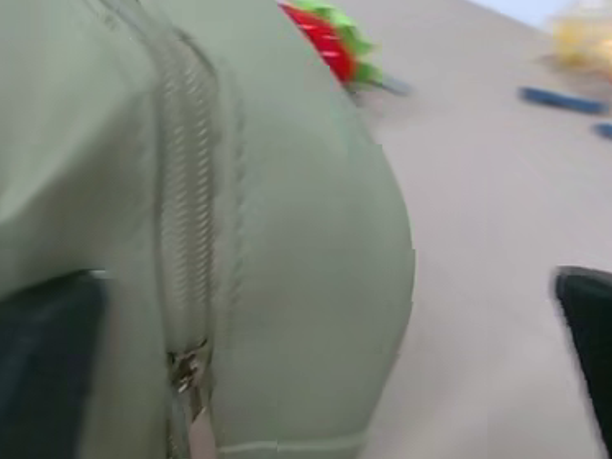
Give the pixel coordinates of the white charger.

There isn't a white charger in this view.

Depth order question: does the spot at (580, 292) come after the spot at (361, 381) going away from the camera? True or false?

false

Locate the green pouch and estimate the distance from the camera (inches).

(82, 125), 3.4 in

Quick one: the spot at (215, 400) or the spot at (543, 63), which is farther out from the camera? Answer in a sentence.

Given the spot at (543, 63) and the spot at (215, 400), the farther one from the lens is the spot at (543, 63).

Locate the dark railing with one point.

I don't see a dark railing.

